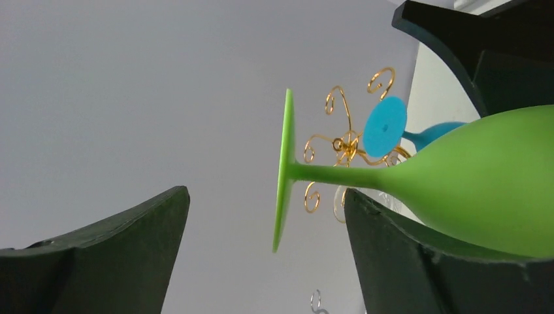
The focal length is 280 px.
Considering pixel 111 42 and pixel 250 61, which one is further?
pixel 250 61

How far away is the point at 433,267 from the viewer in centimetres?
6.4

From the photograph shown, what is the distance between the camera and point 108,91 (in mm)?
584

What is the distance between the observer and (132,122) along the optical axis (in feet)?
1.97

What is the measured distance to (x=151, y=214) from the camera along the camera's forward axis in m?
0.10

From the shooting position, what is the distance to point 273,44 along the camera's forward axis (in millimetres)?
708

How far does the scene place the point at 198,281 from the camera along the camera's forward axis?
652mm

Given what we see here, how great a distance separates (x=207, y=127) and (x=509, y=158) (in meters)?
0.61

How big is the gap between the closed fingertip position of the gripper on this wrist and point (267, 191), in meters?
0.56

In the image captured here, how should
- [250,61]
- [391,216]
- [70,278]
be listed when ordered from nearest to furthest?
[70,278] < [391,216] < [250,61]

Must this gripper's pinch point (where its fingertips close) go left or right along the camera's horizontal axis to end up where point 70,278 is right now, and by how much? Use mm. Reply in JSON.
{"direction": "left", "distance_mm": 42}

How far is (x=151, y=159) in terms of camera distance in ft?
2.01

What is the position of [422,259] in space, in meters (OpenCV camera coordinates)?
(0.036, 0.024, 0.069)

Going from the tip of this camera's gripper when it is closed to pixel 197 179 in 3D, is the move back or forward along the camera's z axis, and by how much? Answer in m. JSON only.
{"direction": "forward", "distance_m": 0.498}

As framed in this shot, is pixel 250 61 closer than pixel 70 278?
No

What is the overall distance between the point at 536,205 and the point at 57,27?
73.3 cm

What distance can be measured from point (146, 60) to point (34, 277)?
644mm

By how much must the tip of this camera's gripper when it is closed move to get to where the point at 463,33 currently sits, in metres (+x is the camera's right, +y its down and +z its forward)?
(0.111, -0.088, 0.008)

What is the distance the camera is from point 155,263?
0.355 ft

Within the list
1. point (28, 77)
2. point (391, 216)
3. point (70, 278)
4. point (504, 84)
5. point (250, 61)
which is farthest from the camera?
point (250, 61)

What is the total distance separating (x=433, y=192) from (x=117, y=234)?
0.391 ft

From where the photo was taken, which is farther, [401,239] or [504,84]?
[504,84]

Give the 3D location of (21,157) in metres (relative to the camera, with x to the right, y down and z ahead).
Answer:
(-0.484, -0.006, 0.533)

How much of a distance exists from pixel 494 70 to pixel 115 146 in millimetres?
631

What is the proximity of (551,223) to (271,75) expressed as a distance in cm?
66.0

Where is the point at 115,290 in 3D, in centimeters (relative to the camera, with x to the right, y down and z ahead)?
(-4.7, 3.8, 8.2)

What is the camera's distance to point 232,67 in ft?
2.21
